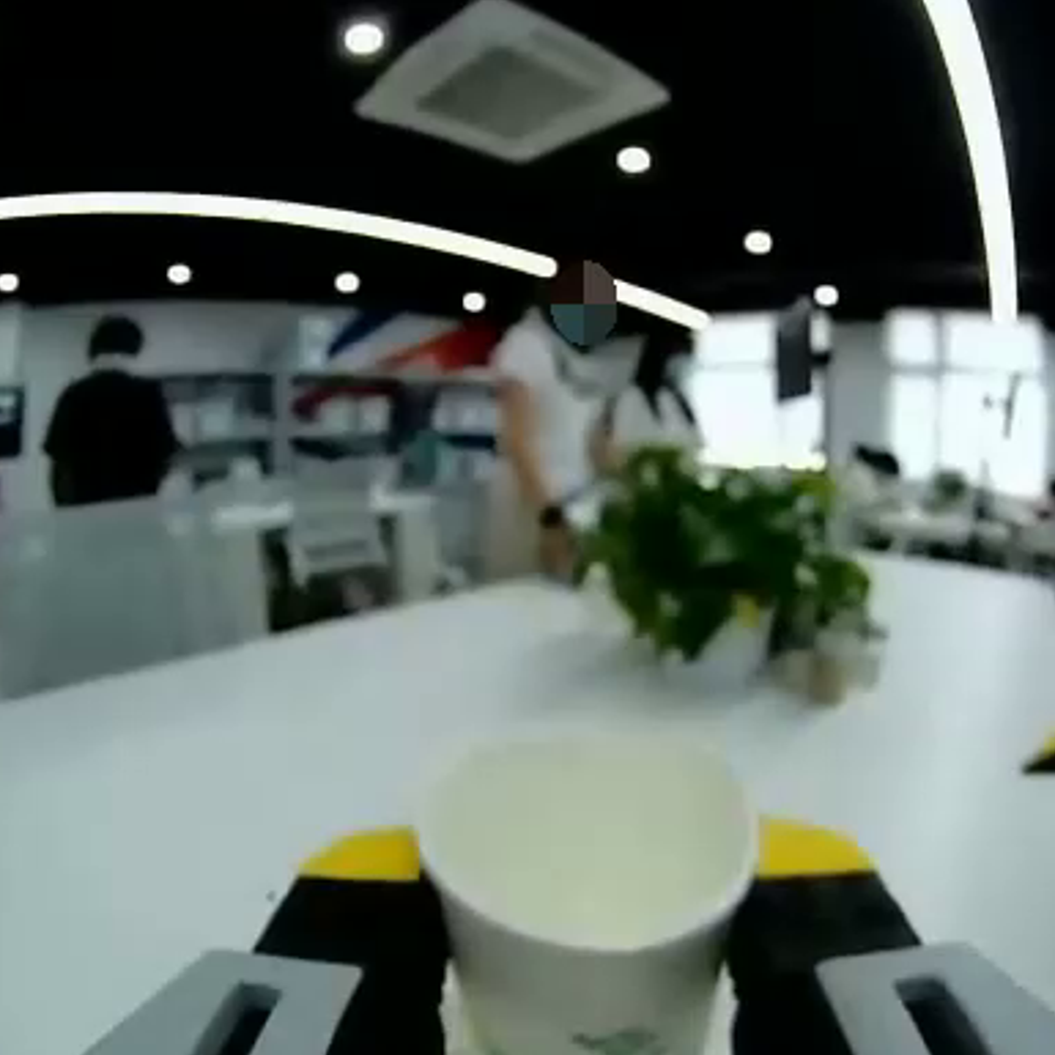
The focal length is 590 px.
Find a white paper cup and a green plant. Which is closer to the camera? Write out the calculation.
White paper cup: at (590, 861), depth ≈ 9.1 cm
Green plant: at (700, 546), depth ≈ 61.6 cm
Comparison: 9.1 < 61.6
Closer: white paper cup
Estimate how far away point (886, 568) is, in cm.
153.3
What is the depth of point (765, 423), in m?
5.38
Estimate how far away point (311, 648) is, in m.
0.87
